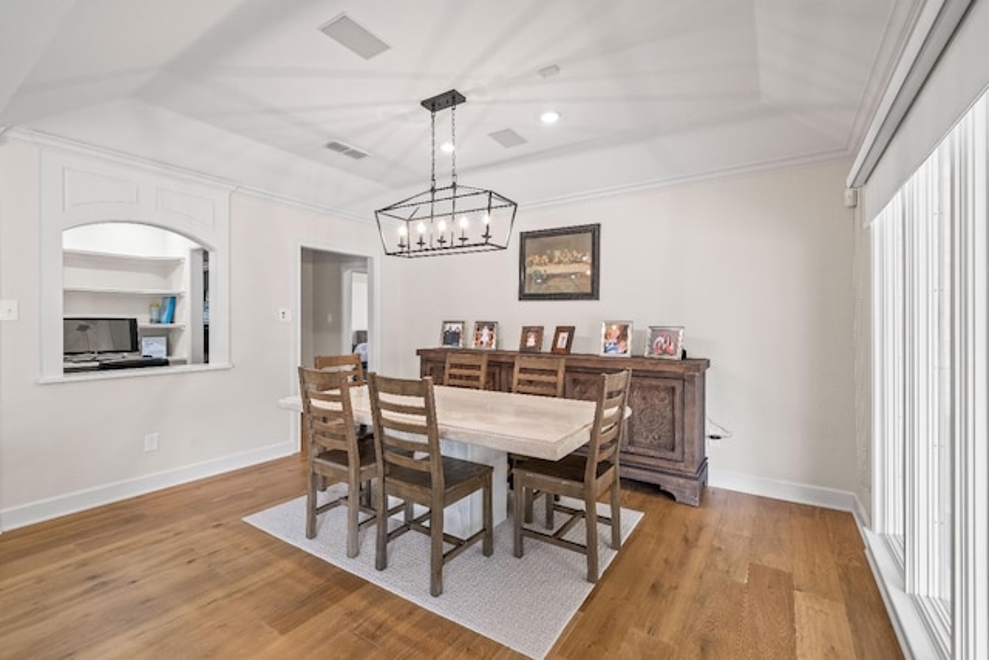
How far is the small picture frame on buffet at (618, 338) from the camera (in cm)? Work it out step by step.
Edges: (616, 321), (616, 356)
True size ~ 28.9 cm
Size in pixels = 356 - 321 = 35 px
Focal length ~ 460 px
Distance from the camera = focal length * true size / size in pixels = 460 * 28.9 / 35 = 379.8 cm
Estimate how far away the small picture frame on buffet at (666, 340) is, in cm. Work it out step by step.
Edges: (646, 342), (683, 342)
True size ~ 28.1 cm
Size in pixels = 683 - 646 = 37 px
Distance from the camera = focal length * true size / size in pixels = 460 * 28.1 / 37 = 349.4 cm
